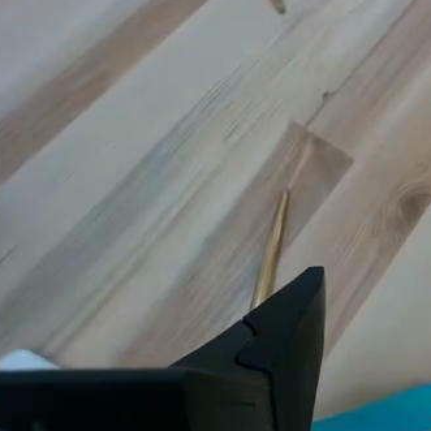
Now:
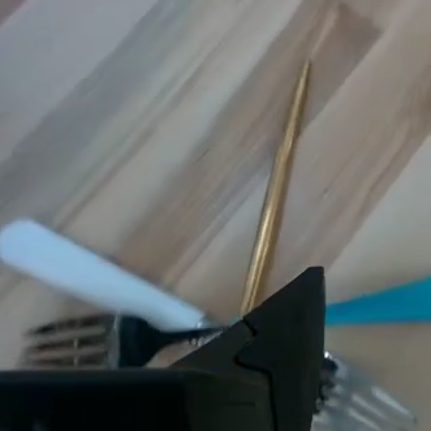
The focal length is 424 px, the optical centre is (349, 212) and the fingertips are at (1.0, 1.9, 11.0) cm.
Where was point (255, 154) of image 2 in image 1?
[239, 276]
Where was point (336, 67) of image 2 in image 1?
[313, 193]
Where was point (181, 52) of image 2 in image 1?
[173, 189]
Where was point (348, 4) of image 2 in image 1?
[322, 138]
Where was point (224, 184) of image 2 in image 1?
[211, 305]
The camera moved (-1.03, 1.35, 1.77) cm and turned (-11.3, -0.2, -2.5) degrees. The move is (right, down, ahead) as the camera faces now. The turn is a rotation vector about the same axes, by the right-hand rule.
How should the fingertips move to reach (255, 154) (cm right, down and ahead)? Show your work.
In image 1: (239, 276)
Lens distortion: small
Corrected for the turn = (239, 276) rotated by (11.3, 0.2, 2.5) degrees = (241, 187)
Parallax in y = 187 - 154 = 33 px
Pixels from centre = 187 - 212 = -25 px
Depth = (focal length * move down - pixels from centre * move ahead) / parallax = (424 * 1.35 - (-25) * 1.77) / 33 = (572.4 - (-44.25)) / 33 = 616.65 / 33 = 18.7 cm
Right of the camera = (x - centre x) * depth / focal length = (255 - 349) * 18.7 / 424 = -4.1 cm
Down from the camera = (y - centre y) * depth / focal length = (154 - 212) * 18.7 / 424 = -2.6 cm
From the fingertips = (right, down, depth) - fingertips = (-4.1, -2.6, 18.7) - (1.0, 1.9, 11.0) = (-5.1, -4.5, 7.7) cm
Between the fingers? no
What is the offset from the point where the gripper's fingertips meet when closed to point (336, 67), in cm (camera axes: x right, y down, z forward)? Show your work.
In image 1: (313, 193)
Lens distortion: small
Corrected for the turn = (313, 193) rotated by (11.3, 0.2, 2.5) degrees = (316, 106)
Parallax in y = 106 - 67 = 39 px
Pixels from centre = 106 - 212 = -106 px
Depth = (focal length * move down - pixels from centre * move ahead) / parallax = (424 * 1.35 - (-106) * 1.77) / 39 = (572.4 - (-187.62)) / 39 = 760.02 / 39 = 19.5 cm
Right of the camera = (x - centre x) * depth / focal length = (336 - 349) * 19.5 / 424 = -0.6 cm
Down from the camera = (y - centre y) * depth / focal length = (67 - 212) * 19.5 / 424 = -6.7 cm
From the fingertips = (right, down, depth) - fingertips = (-0.6, -6.7, 19.5) - (1.0, 1.9, 11.0) = (-1.6, -8.6, 8.5) cm
Between the fingers? no
